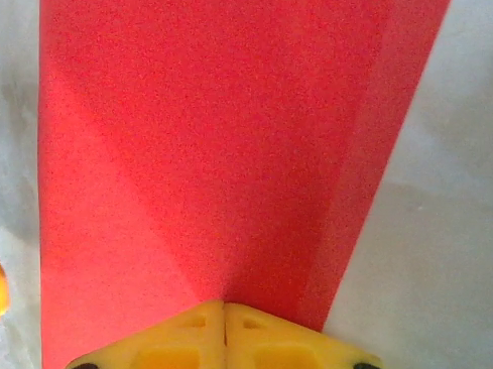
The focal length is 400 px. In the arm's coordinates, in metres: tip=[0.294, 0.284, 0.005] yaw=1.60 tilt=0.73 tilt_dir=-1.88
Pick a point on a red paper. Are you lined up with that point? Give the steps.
Red paper: at (210, 54)
Going straight down, the gripper lands at: (229, 322)
Gap right in the picture ≈ -0.004 m
Gap up in the picture ≈ 0.060 m
Picture right, in the arm's axes = (cos(yaw), sin(yaw)) = (cos(1.60), sin(1.60)) = (-0.029, 1.000)
Picture up, in the arm's axes = (-sin(yaw), cos(yaw)) = (-1.000, -0.029)
Move = gap right × picture right + gap up × picture up = -0.004 × (-0.029, 1.000) + 0.060 × (-1.000, -0.029) = (-0.060, -0.006) m
New position = tip + move = (0.294, 0.284) + (-0.060, -0.006) = (0.234, 0.278) m
Length of the move = √((-0.060)² + (-0.006)²) = 0.060 m
Lined up (within 0.02 m)? 0.060 ≥ 0.02, so no
